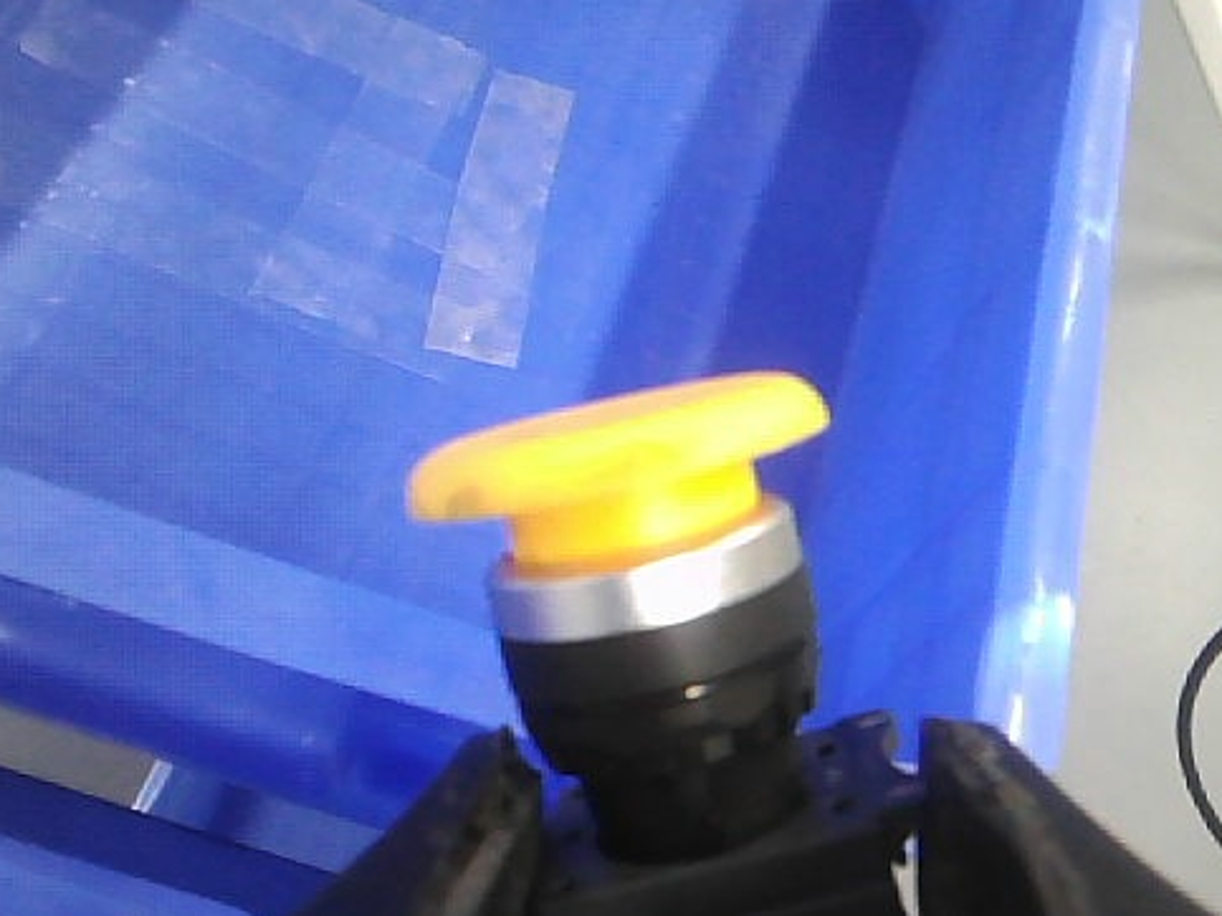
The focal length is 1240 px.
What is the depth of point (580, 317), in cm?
42.3
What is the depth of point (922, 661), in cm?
24.4
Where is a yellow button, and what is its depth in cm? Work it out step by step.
Pixel: (616, 484)
Opposite edges: (475, 518), (817, 433)
Span in pixels = √((817 − 475)² + (518 − 433)²) = 352 px
Actual span ≈ 3.0 cm
Depth = focal length × actual span / span in pixels = 1240 × 3.0 / 352 = 10.6 cm
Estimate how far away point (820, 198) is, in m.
0.48
